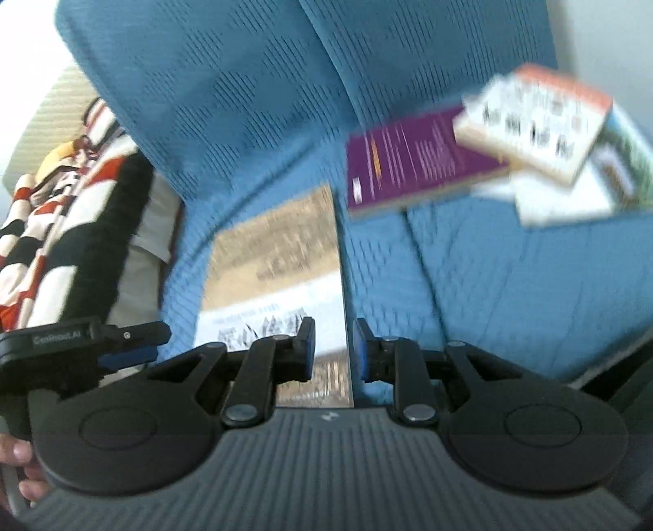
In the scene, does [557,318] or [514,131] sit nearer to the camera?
[557,318]

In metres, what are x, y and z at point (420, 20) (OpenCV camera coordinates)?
(0.117, -0.305, 0.297)

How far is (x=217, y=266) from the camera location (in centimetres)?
39.2

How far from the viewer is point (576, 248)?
20.2 centimetres

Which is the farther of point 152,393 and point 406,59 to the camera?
point 406,59

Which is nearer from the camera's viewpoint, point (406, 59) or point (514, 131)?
point (514, 131)

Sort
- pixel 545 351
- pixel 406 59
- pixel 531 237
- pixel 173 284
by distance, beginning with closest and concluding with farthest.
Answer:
pixel 545 351 < pixel 531 237 < pixel 406 59 < pixel 173 284

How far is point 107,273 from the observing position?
0.350 m

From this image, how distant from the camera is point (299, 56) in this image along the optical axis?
0.355 meters

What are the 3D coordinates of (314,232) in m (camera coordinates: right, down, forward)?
(-0.020, -0.023, 0.339)

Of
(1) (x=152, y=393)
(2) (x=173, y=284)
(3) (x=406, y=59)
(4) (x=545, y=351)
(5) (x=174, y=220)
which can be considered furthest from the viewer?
(5) (x=174, y=220)

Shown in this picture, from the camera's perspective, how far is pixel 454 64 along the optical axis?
0.347 meters

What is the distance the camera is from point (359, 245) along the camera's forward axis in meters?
0.313

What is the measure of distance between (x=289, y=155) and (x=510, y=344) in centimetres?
40.3

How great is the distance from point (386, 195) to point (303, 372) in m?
0.260

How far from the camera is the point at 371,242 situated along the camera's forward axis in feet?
1.015

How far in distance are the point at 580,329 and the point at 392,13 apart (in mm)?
398

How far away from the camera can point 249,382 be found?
2.69 inches

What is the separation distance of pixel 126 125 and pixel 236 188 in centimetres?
23.7

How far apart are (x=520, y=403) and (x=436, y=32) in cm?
43.2

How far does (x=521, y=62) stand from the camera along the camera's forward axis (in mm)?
332

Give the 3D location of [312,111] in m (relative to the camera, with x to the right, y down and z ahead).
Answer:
(-0.029, -0.215, 0.424)

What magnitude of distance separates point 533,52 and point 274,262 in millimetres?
502
